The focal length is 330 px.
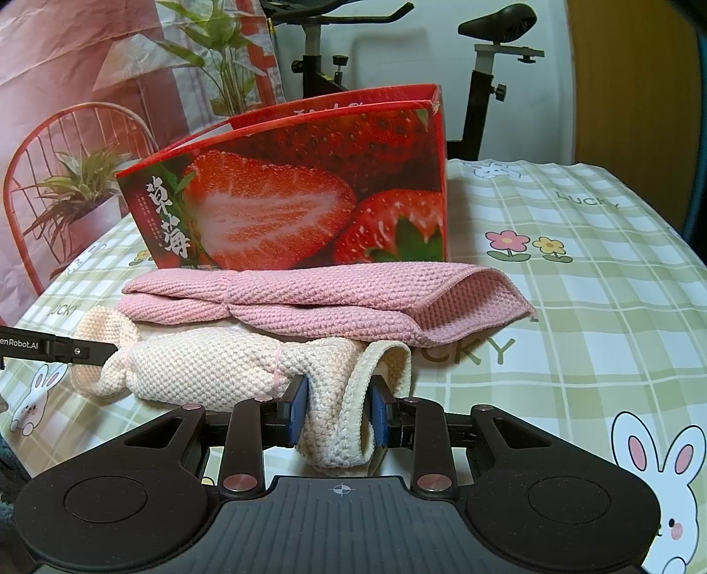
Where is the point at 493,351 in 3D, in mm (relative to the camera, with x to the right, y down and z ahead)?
(89, 25, 174)

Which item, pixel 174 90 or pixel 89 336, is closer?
pixel 89 336

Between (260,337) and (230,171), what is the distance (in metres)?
0.140

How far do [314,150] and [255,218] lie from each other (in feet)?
0.260

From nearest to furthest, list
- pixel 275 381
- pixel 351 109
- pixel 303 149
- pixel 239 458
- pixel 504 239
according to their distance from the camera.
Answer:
pixel 239 458, pixel 275 381, pixel 351 109, pixel 303 149, pixel 504 239

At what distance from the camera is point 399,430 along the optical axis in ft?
0.298

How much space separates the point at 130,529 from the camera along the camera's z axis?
0.038 metres

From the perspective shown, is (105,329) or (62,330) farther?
(62,330)

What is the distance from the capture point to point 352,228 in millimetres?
234

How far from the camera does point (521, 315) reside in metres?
0.189

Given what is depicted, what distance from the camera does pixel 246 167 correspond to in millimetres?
222

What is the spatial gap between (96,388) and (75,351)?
34 millimetres

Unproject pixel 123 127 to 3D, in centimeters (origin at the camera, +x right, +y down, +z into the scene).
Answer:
(-50.5, -42.4, 56.5)

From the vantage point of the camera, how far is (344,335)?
0.164 metres

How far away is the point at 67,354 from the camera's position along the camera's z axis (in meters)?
0.173

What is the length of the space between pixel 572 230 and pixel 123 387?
411 millimetres

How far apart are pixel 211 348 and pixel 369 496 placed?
13.0cm

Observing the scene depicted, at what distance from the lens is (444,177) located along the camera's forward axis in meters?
0.196

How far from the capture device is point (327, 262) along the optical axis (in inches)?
10.31

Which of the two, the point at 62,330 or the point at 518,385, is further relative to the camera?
the point at 62,330

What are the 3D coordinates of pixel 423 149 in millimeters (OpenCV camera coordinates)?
(52, -97, 180)

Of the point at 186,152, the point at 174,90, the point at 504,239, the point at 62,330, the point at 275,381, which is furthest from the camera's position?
the point at 174,90

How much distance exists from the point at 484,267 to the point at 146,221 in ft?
1.022
